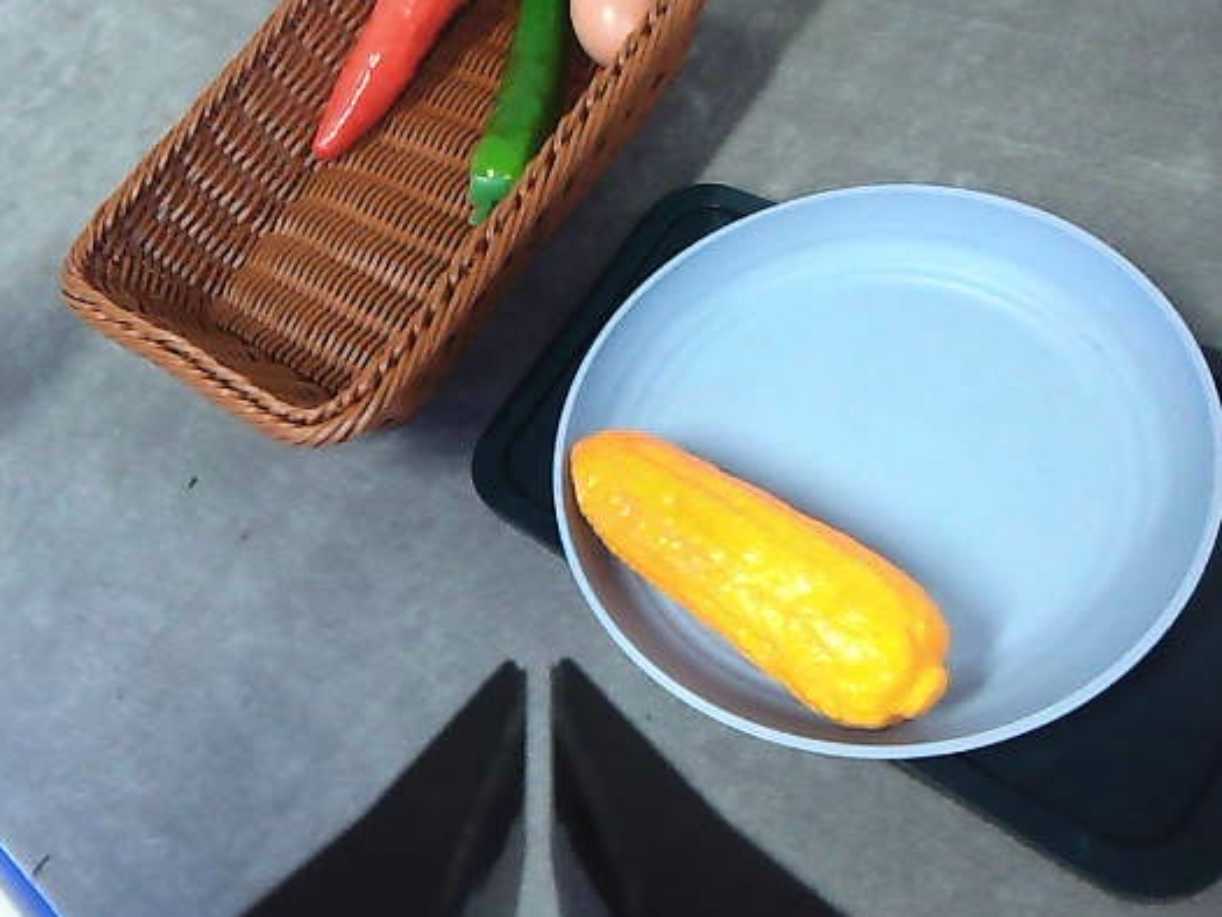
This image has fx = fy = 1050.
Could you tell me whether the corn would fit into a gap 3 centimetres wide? no
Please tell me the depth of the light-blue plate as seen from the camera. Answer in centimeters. The depth is 35.0 centimetres.
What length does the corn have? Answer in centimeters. I'd put the corn at 13.7 centimetres.
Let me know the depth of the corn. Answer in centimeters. That's 29.8 centimetres.
